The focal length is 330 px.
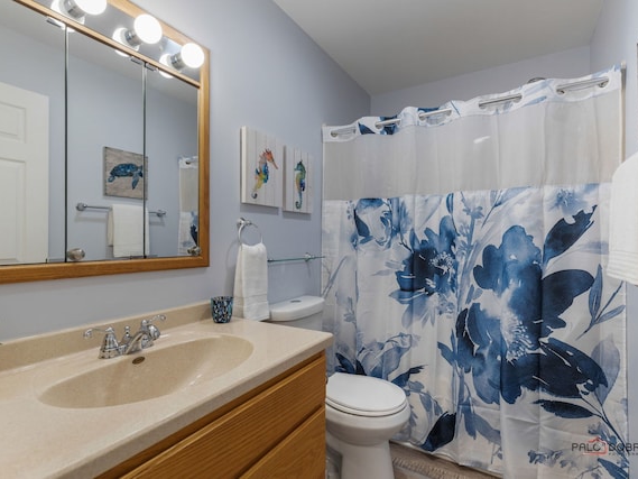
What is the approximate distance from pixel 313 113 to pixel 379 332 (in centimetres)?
147

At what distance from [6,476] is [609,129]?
7.30 ft

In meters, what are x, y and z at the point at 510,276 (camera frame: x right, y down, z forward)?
(0.99, 0.19, 1.68)

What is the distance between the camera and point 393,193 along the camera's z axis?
2060mm

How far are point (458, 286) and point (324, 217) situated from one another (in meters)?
0.95

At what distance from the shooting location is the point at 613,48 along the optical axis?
1.57 metres

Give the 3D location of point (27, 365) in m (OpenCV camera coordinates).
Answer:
(-0.77, 0.33, 0.87)

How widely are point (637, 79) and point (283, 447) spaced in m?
1.82

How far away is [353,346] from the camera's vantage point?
217 cm

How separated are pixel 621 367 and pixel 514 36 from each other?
193 centimetres

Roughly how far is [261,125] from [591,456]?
7.38 feet

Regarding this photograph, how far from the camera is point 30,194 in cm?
91

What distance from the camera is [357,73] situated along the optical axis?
8.20 feet

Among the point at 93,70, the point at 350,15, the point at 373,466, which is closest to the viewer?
the point at 93,70

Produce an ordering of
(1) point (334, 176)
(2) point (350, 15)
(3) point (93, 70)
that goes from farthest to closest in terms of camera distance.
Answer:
(1) point (334, 176) > (2) point (350, 15) > (3) point (93, 70)

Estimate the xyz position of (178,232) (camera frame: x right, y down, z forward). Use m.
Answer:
(-0.55, -0.03, 1.29)

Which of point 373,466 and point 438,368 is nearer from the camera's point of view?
point 373,466

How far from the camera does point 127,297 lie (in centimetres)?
111

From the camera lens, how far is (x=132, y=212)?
1146mm

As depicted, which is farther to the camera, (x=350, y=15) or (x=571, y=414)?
(x=350, y=15)

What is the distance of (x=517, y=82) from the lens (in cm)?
234

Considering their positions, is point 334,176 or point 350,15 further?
point 334,176

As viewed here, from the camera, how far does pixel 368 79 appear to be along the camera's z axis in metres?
2.58
